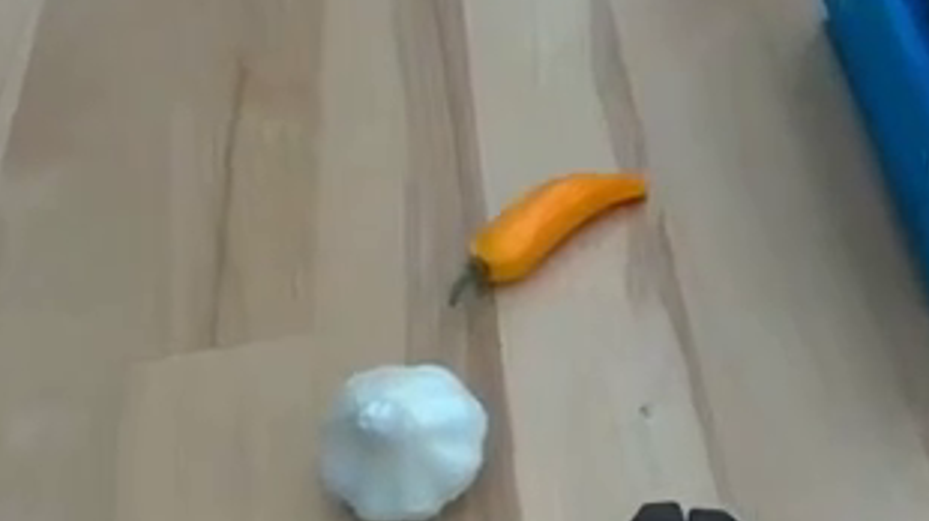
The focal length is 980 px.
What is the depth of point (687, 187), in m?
0.269
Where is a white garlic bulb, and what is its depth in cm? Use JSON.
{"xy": [403, 441], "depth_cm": 20.2}
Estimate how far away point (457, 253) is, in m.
0.260
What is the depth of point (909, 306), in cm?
24.5
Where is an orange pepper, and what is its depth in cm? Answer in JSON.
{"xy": [552, 217], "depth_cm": 25.1}
